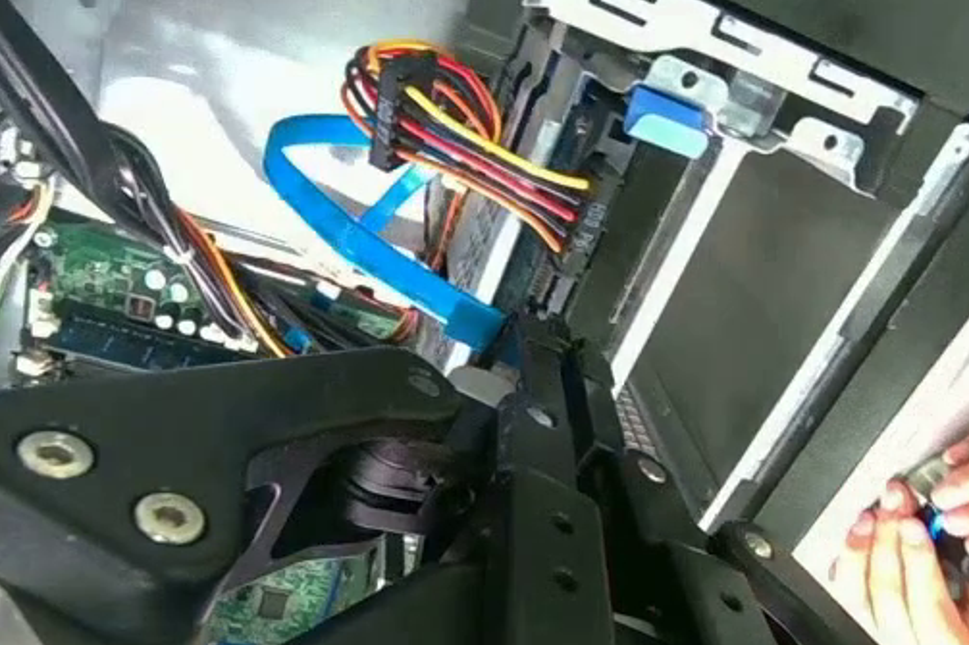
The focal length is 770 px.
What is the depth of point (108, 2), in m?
0.222
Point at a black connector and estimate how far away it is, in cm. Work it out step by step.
Location: (405, 70)
Edge pixels: (384, 170), (413, 54)
Apparent size = √((413 - 384)² + (170 - 54)²) = 120 px
Actual size ≈ 2.5 cm
Depth = focal length · actual size / apparent size = 770 · 2.5 / 120 = 16.0 cm
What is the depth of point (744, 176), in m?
0.277
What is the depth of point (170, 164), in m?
0.305
